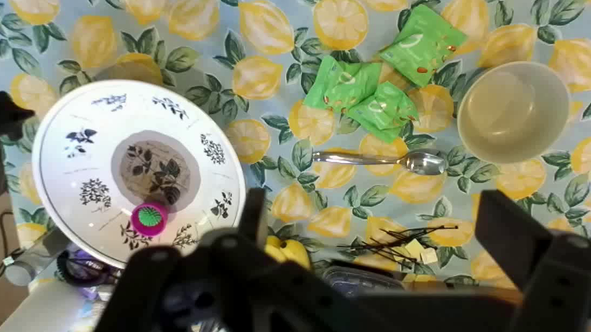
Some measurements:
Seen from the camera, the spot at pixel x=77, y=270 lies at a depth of 77.5 cm.
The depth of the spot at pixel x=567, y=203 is 64.1 cm.
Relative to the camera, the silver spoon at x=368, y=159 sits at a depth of 63.5 cm.
